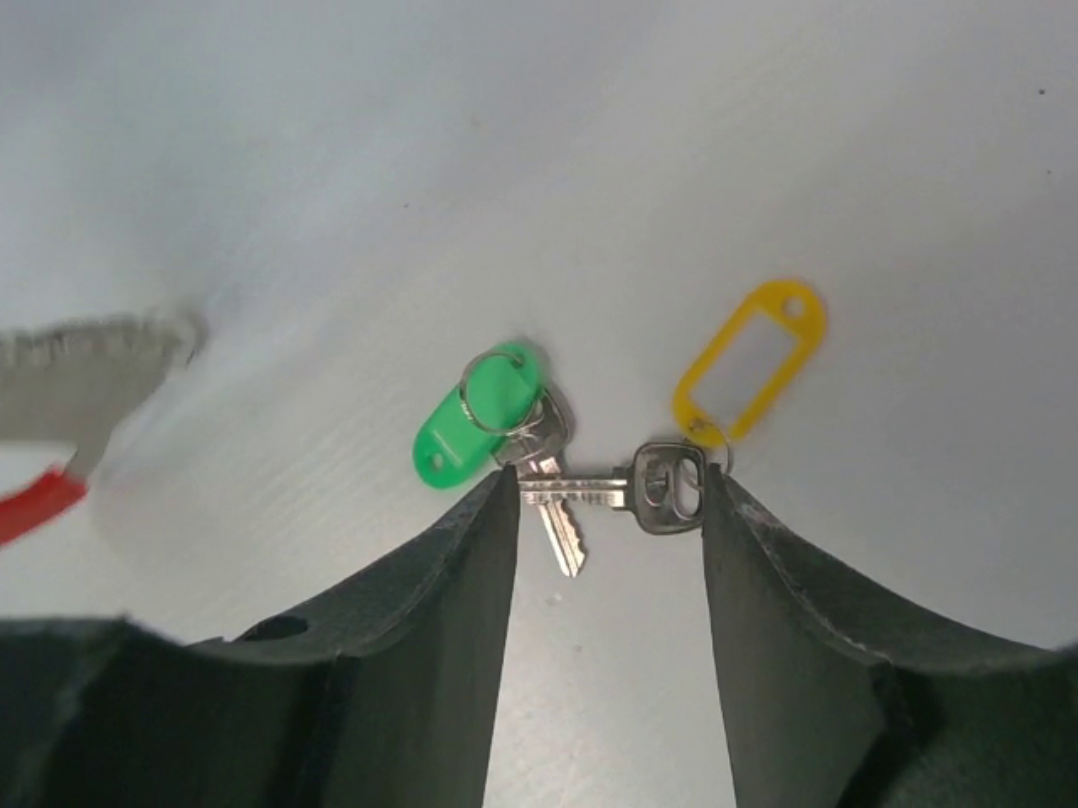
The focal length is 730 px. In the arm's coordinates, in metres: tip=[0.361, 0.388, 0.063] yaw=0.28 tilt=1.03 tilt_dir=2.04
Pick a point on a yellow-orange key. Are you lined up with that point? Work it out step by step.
Yellow-orange key: pixel (780, 303)
Going straight down, the gripper lands at: (661, 486)
Error right in the picture ≈ 0.033 m
Error up in the picture ≈ 0.048 m
Picture right, in the arm's axes = (cos(yaw), sin(yaw)) = (cos(0.28), sin(0.28)) = (0.961, 0.276)
Picture up, in the arm's axes = (-sin(yaw), cos(yaw)) = (-0.276, 0.961)
Move = error right × picture right + error up × picture up = 0.033 × (0.961, 0.276) + 0.048 × (-0.276, 0.961) = (0.018, 0.055) m
Goal = tip + move = (0.361, 0.388) + (0.018, 0.055) = (0.379, 0.443) m
Distance to move = √(0.018² + 0.055²) = 0.058 m
Lined up (within 0.02 m)? 0.058 ≥ 0.02, so no
